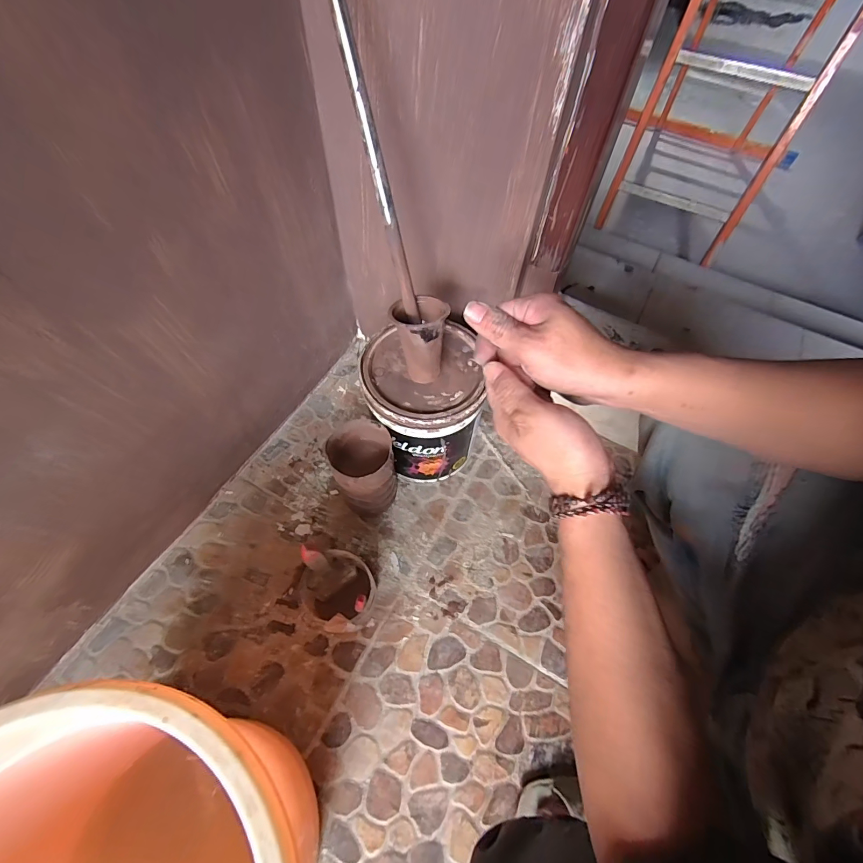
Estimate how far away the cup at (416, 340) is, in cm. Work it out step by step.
Endpoints: (421, 295), (421, 384)
True span ≈ 11.0 cm
Span in pixels = 384 - 295 = 89 px
Focal length ≈ 400 px
Distance = focal length * true span / span in pixels = 400 * 11.0 / 89 = 49.4 cm
